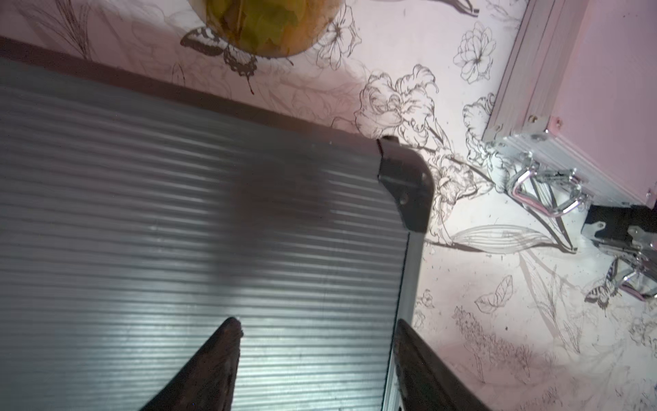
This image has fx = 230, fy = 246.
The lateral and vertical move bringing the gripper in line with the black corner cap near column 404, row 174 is 52 millimetres to the right and 39 millimetres up.
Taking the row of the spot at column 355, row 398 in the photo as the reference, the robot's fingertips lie above it.
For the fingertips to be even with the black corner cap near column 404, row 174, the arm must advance 68 millimetres.
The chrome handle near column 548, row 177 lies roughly 356 millimetres from the fingertips.
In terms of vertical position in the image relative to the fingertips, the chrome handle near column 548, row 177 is further up.
